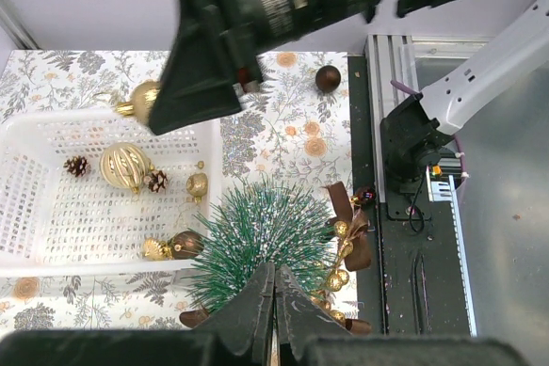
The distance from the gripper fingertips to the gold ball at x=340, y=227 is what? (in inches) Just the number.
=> 7.0
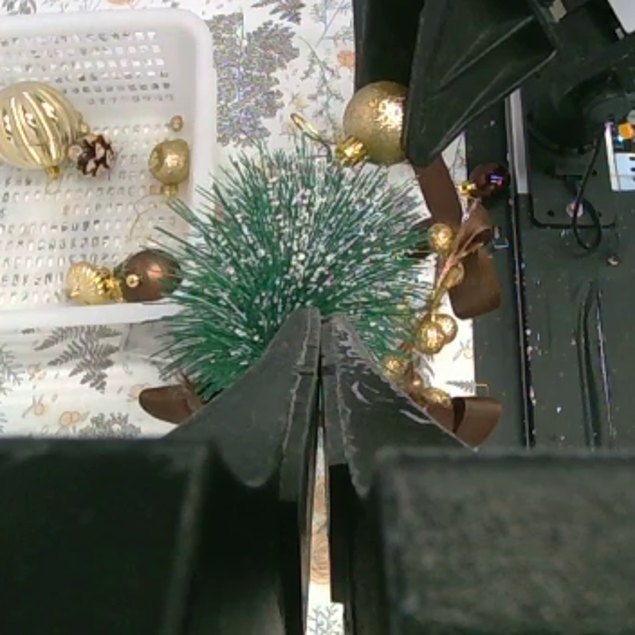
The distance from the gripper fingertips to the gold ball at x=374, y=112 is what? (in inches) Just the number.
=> 6.9
